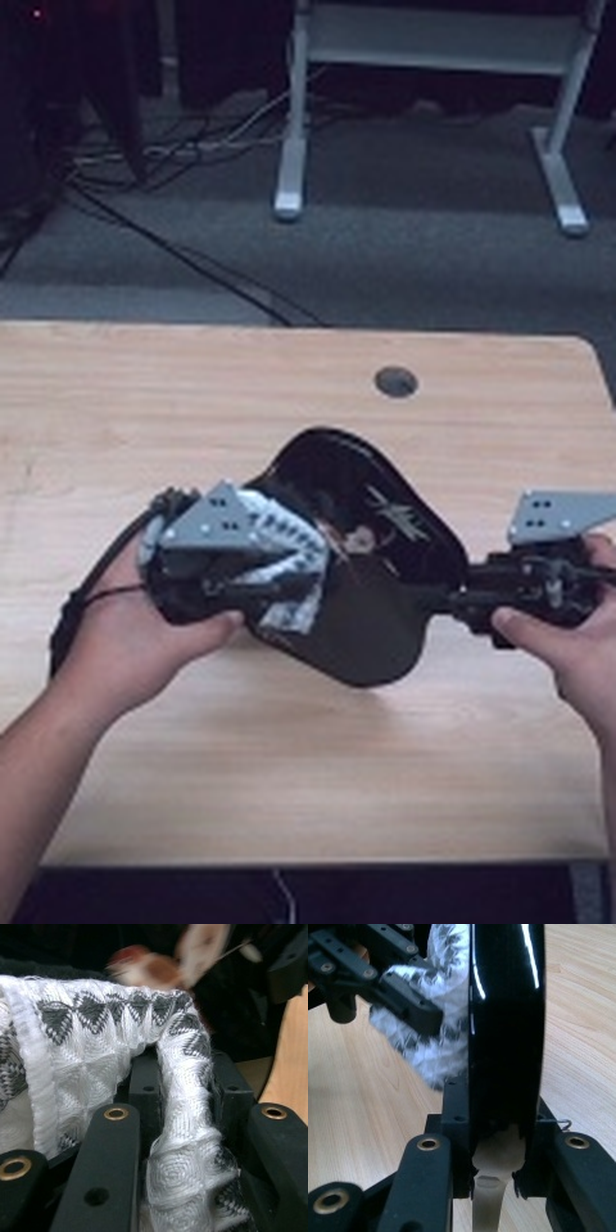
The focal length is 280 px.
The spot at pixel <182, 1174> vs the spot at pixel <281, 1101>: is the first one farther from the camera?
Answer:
No.
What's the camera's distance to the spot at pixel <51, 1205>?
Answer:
63mm.
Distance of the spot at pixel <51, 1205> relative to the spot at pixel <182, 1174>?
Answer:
33mm.
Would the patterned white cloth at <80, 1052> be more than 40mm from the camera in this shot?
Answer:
Yes.
